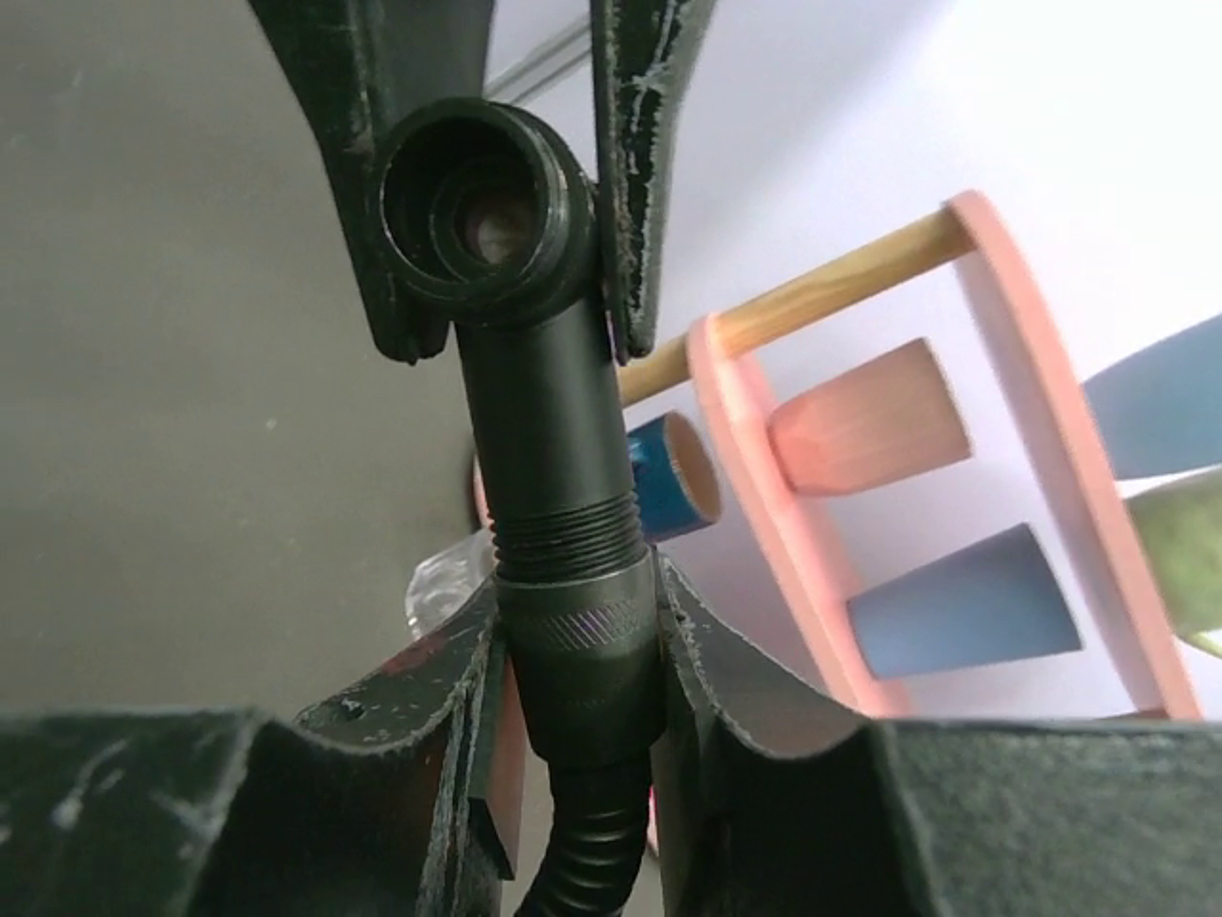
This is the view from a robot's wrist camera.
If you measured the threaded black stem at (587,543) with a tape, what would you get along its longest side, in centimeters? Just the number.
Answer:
2.0
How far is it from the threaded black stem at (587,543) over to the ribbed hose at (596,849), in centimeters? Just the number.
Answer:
4.5
